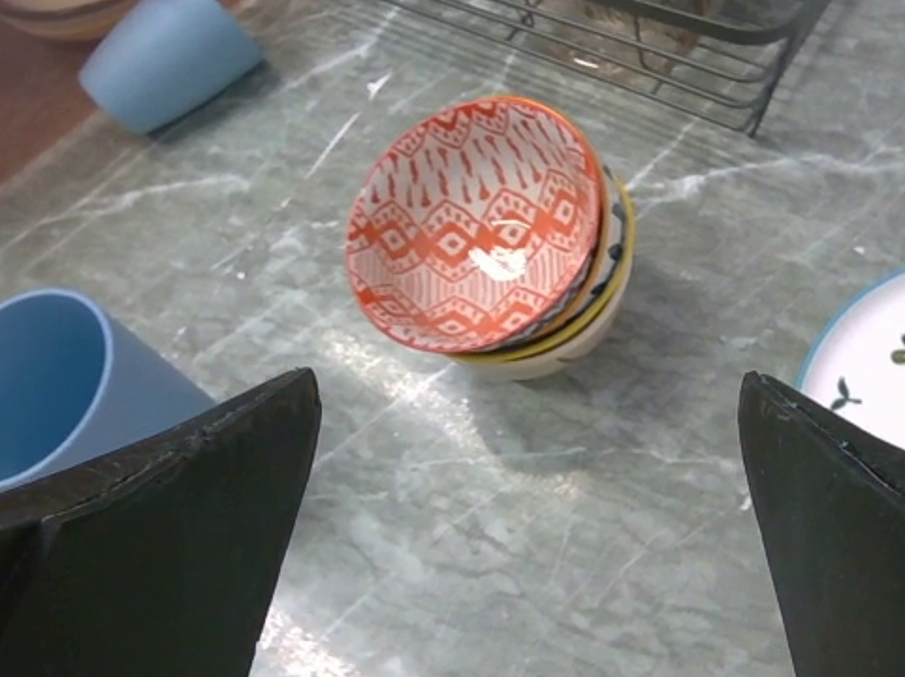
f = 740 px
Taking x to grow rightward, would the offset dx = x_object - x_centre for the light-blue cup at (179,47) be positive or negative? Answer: Negative.
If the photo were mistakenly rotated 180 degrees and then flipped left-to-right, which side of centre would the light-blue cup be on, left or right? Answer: Left.
